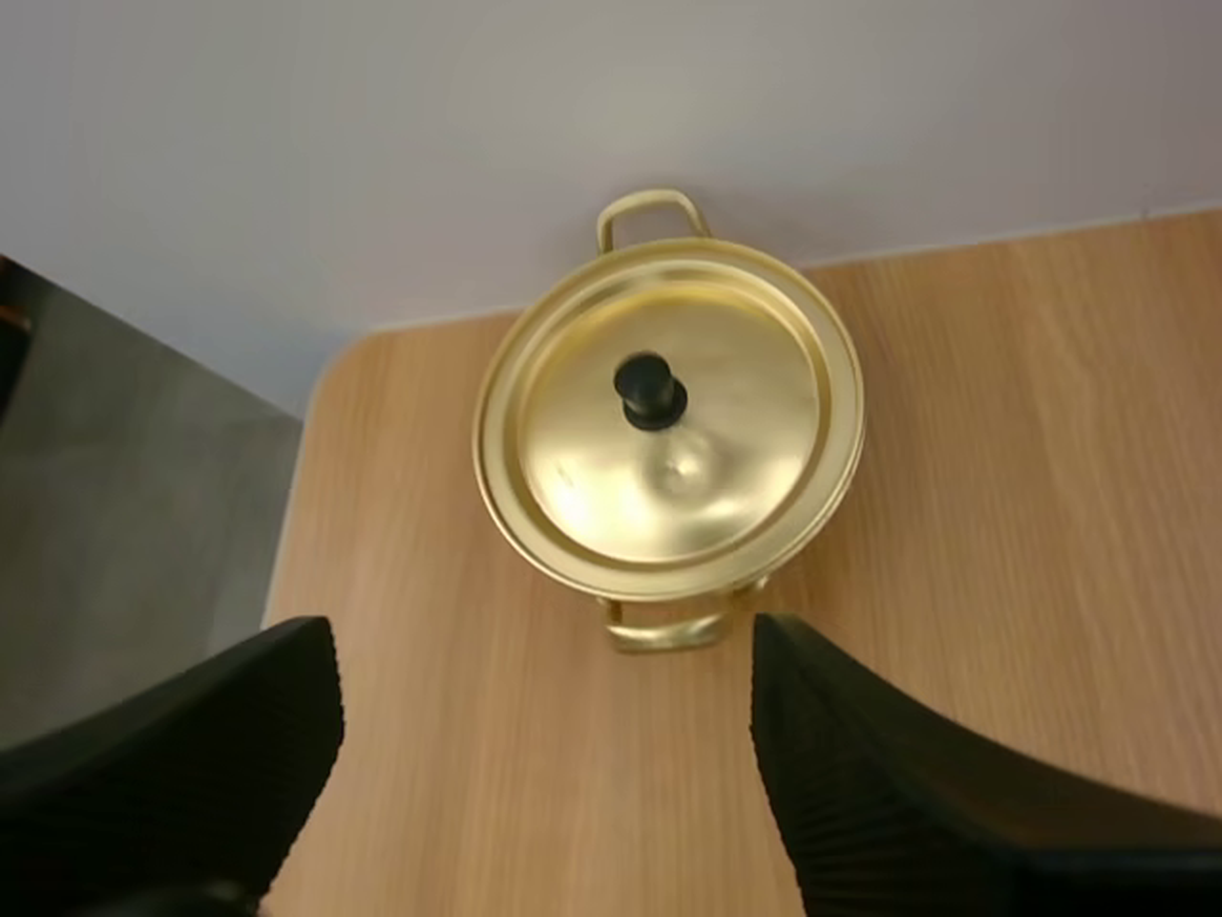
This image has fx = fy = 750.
| the black knob seen at <650, 388> depth estimate | 30 centimeters |
